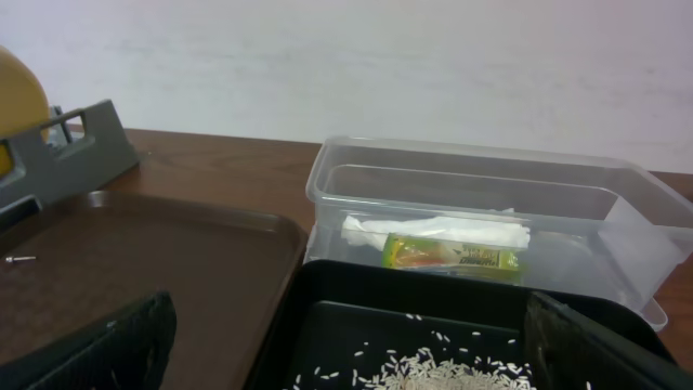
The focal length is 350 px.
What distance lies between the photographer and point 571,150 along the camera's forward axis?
1.949 ft

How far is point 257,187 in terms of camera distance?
0.49 metres

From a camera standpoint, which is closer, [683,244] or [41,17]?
[683,244]

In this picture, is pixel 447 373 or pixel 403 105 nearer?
pixel 447 373

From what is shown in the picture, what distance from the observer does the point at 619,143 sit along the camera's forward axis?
1.904 feet

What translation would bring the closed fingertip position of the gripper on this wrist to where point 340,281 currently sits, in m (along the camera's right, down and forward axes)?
(-0.002, 0.042, 0.214)

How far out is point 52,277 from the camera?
320 millimetres

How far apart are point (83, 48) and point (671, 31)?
910mm

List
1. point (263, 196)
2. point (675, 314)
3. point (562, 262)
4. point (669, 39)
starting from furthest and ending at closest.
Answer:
point (669, 39) > point (263, 196) > point (675, 314) > point (562, 262)

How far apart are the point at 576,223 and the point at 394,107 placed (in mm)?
374

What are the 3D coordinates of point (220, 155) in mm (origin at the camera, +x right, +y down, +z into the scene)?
(-200, -62, 571)

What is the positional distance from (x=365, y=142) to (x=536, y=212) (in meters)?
0.21

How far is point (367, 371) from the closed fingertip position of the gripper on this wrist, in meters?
0.19

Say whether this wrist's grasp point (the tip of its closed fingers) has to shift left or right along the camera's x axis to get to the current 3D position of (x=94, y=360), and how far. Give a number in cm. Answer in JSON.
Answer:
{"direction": "left", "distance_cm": 5.1}

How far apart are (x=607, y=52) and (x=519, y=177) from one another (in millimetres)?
305

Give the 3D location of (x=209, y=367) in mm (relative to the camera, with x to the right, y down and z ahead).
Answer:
(-98, 127, 255)

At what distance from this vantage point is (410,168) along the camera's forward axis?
1.284ft

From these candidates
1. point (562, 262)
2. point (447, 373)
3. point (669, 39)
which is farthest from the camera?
point (669, 39)

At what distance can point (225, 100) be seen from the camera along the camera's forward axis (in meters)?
0.61

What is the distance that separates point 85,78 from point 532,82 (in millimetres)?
757

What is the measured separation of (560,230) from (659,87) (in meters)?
0.45

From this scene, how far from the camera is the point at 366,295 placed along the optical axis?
0.31 meters

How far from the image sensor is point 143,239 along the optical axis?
37.2cm

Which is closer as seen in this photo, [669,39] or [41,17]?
[669,39]

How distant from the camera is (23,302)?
0.30m

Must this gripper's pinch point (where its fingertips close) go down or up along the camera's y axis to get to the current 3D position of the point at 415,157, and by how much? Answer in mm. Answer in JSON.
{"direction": "up", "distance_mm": 74}

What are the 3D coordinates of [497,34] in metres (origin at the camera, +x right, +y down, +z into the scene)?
(0.229, -0.236, 0.518)
